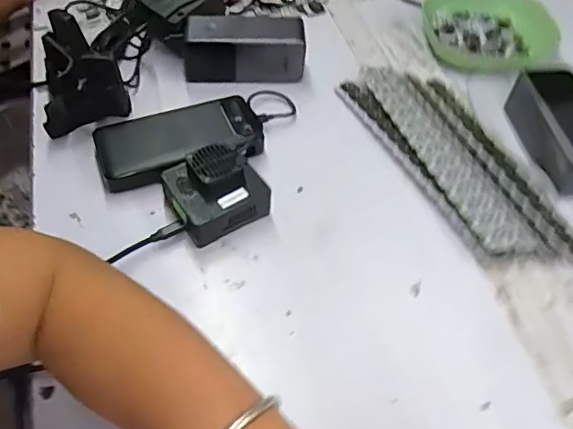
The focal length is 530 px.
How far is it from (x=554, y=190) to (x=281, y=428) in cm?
37.3

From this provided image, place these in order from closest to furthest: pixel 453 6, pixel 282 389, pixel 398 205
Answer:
pixel 282 389
pixel 398 205
pixel 453 6

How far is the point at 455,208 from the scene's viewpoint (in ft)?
1.600

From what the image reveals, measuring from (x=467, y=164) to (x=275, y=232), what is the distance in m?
0.199

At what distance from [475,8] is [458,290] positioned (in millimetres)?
412

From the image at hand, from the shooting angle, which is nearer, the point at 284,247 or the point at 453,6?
the point at 284,247

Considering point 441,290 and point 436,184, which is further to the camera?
point 436,184

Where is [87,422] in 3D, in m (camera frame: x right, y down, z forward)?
(-0.142, 0.149, 0.361)

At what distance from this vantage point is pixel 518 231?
47.5 cm

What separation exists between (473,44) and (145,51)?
38.0 centimetres

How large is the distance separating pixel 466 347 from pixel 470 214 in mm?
121

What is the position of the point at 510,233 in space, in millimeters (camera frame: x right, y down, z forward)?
(187, 17, 470)

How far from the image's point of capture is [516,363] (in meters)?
0.413

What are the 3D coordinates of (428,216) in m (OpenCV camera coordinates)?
(0.126, 0.003, 0.494)

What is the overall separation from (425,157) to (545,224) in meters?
0.119

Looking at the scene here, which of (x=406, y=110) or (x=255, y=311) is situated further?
(x=406, y=110)

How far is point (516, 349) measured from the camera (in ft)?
1.378

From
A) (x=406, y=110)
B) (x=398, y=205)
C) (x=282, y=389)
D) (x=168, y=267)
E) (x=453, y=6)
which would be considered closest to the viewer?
(x=282, y=389)

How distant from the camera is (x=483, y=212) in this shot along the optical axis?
48.2 cm

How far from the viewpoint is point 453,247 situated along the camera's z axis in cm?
47.4

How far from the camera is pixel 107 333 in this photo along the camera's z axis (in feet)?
0.920

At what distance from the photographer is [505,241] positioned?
0.464 m

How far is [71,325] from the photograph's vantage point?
274 millimetres
